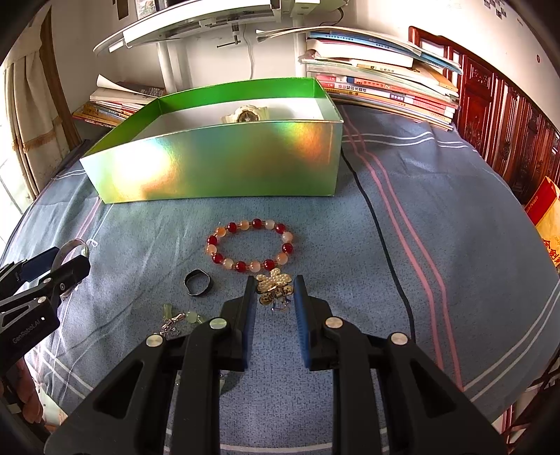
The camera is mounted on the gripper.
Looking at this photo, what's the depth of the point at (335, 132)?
Roughly 0.143 m
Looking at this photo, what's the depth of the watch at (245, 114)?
Roughly 0.268 m
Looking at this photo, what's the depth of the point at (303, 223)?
Roughly 0.175 m
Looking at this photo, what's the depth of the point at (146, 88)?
Roughly 0.434 m
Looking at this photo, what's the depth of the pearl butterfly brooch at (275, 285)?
Roughly 0.125 m
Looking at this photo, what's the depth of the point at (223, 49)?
Roughly 0.423 m
